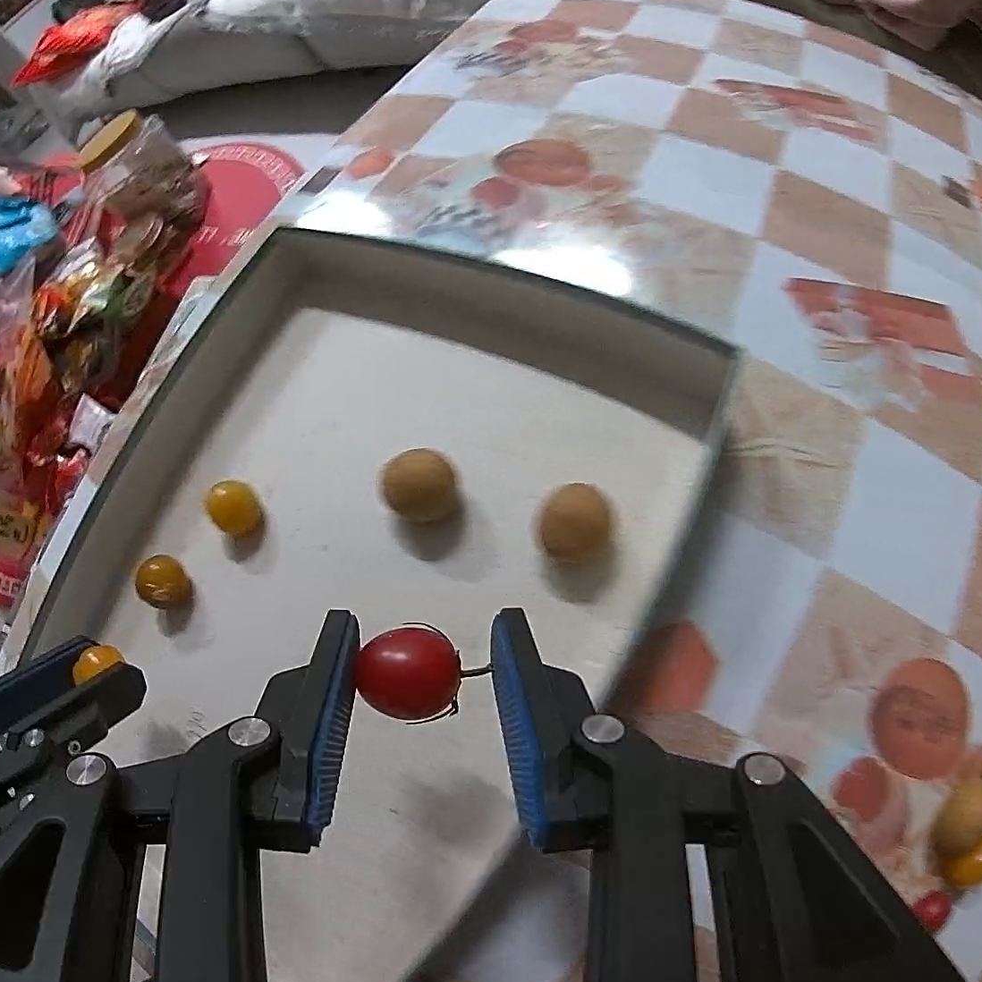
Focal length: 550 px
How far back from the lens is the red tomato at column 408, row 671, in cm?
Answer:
11.1
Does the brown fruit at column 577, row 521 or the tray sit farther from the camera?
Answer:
tray
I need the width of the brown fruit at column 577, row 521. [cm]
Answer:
2.3
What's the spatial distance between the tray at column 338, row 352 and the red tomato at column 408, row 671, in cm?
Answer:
16.2
